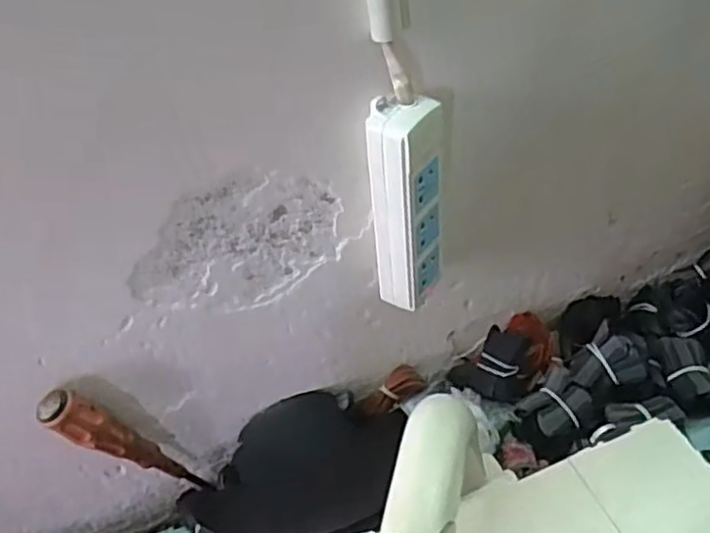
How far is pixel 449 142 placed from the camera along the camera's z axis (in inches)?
20.50

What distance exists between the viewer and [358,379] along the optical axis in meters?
0.666

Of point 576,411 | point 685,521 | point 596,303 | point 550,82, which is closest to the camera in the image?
point 685,521

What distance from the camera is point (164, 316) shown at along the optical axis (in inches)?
20.84

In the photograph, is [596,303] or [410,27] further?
[596,303]

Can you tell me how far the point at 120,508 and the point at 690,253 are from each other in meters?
0.645

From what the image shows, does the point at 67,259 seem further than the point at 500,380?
No

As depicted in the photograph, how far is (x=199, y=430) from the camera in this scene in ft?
2.060

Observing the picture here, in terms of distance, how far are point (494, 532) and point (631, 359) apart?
0.272m

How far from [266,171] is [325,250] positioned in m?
0.094

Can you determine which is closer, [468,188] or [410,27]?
[410,27]

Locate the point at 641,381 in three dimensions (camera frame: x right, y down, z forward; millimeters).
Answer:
(282, 113, 655)

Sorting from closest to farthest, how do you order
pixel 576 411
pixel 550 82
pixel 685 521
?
1. pixel 685 521
2. pixel 550 82
3. pixel 576 411

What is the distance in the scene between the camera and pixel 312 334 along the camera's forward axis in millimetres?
603

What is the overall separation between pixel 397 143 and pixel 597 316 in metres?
0.373

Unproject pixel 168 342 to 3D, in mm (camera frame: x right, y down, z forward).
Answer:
(-145, 59, 547)

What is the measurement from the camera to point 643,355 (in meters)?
0.668

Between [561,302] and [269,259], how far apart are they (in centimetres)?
34.5

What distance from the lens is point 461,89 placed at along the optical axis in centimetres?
50.3

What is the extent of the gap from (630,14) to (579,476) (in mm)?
352

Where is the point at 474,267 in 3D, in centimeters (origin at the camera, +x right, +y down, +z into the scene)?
(10.9, 0.1, 61.9)

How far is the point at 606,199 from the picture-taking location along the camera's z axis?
64.0 cm

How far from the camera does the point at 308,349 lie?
24.16 inches
